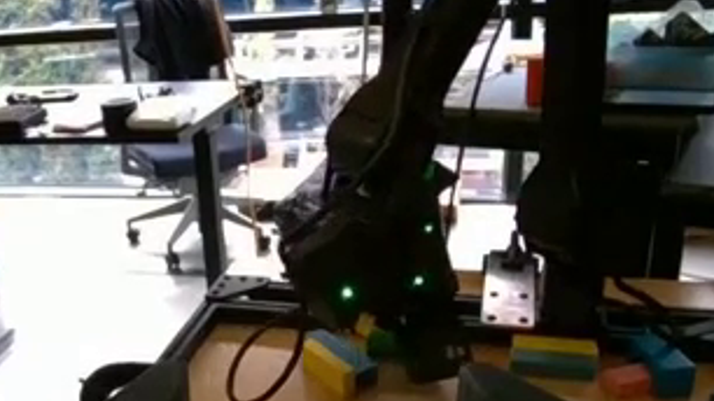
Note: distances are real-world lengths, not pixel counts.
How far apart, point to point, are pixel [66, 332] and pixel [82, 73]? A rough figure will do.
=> Somewhere around 1.5 m.
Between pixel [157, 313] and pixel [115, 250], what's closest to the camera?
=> Should be pixel [157, 313].
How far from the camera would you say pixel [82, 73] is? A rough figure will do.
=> Close to 3.6 m.
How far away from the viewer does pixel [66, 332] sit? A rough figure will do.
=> It's roughly 2.6 m from the lens.
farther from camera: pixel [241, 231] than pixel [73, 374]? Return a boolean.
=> True
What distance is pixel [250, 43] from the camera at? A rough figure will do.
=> 3.5 m, roughly.
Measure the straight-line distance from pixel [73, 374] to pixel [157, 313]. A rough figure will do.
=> Around 0.5 m, point to point.
